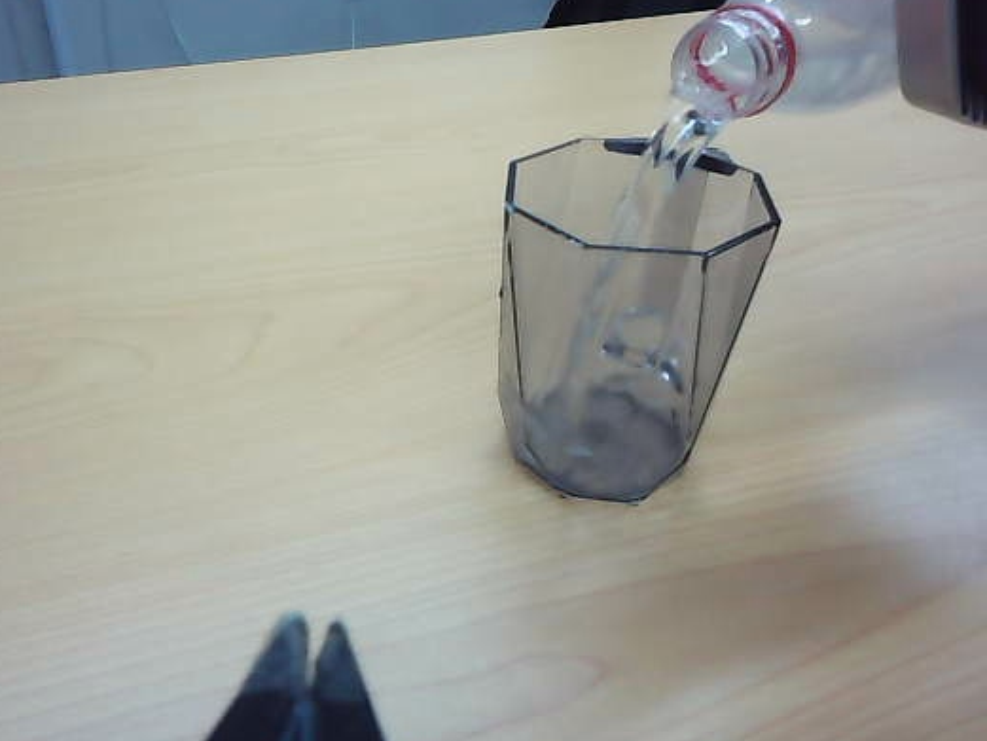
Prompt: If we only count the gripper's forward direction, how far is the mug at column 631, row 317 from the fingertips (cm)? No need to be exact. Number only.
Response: 15

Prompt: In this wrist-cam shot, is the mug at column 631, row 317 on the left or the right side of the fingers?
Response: right

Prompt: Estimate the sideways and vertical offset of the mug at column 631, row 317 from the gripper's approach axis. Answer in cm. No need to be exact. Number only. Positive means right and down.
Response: 7, 4

